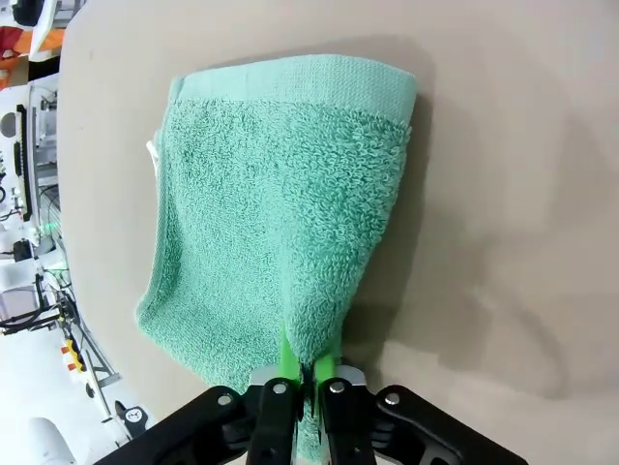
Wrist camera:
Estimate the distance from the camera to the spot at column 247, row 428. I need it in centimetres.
9.3
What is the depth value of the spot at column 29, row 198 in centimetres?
108.7
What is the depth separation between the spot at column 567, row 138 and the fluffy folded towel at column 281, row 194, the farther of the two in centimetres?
4.5
